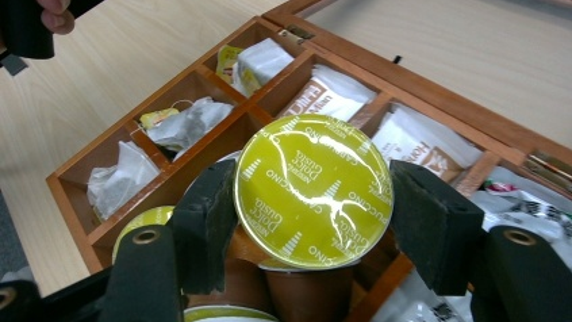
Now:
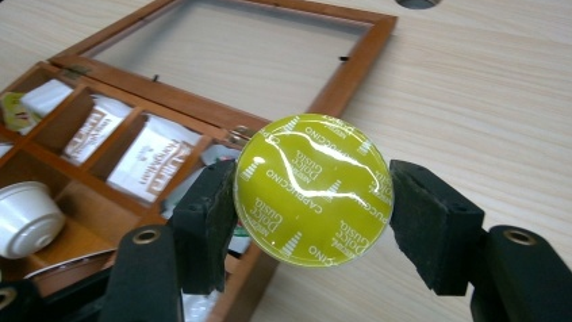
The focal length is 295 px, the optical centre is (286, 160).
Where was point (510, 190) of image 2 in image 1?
out of view
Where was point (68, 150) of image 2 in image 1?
hidden
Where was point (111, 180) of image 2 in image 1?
hidden
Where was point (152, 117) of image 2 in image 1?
[400, 108]
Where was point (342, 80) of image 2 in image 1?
out of view
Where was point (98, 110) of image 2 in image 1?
[316, 82]
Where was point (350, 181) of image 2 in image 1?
moved
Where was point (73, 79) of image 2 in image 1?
[296, 42]
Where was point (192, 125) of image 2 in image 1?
[468, 133]
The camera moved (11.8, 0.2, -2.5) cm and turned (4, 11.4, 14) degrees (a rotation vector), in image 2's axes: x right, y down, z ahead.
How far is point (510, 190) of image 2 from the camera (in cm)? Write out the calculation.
Match in image 1: out of view, so can't triangulate
Depth ≈ 19.5 cm
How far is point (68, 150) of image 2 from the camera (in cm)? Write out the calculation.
Match in image 1: hidden, so can't triangulate
Depth ≈ 22.0 cm
